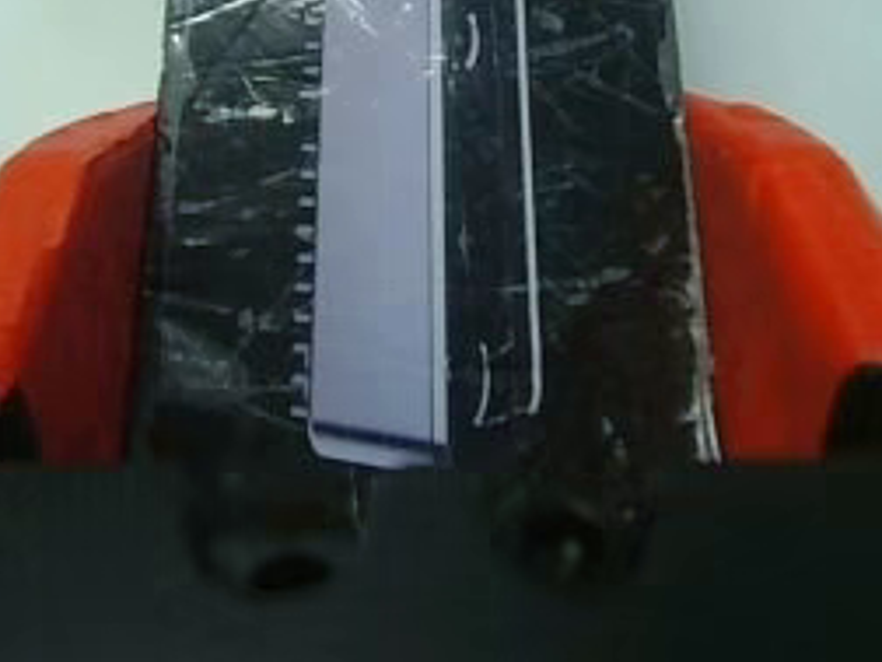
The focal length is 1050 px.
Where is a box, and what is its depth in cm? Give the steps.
Location: (425, 260)
Opposite edges: (165, 58), (676, 74)
Span in the image = sqrt((676 - 165)^2 + (74 - 58)^2) = 511 px
Physical span: about 5.8 cm
Distance = focal length * physical span / span in the image = 1050 * 5.8 / 511 = 11.9 cm
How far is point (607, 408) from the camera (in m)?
0.10
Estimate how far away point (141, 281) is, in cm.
11.0
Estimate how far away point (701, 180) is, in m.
0.11
